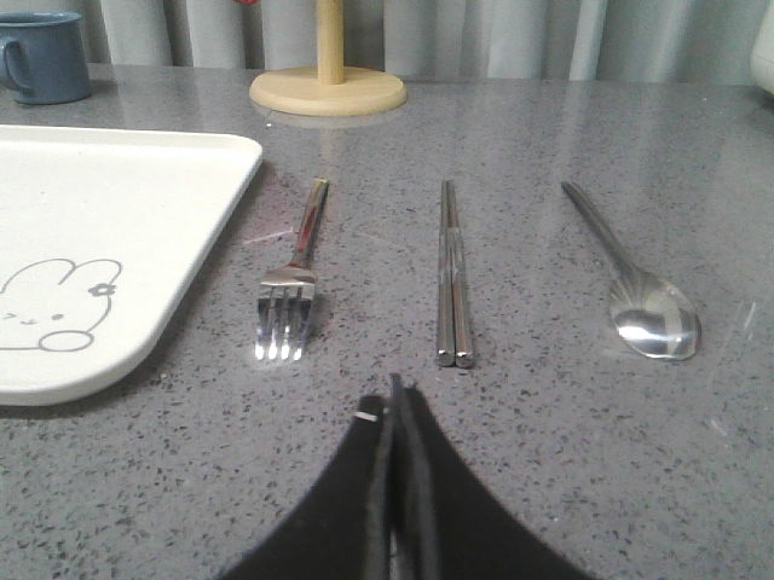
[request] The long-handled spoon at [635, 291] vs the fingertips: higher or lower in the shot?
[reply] higher
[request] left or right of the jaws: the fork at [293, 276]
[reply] left
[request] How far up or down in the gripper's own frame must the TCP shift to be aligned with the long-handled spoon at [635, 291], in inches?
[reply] 1.4 down
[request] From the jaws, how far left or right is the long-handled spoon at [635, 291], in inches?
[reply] 4.5 right
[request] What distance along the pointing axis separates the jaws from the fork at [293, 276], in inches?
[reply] 5.6
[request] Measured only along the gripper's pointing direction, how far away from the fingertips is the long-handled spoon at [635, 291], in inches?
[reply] 6.5
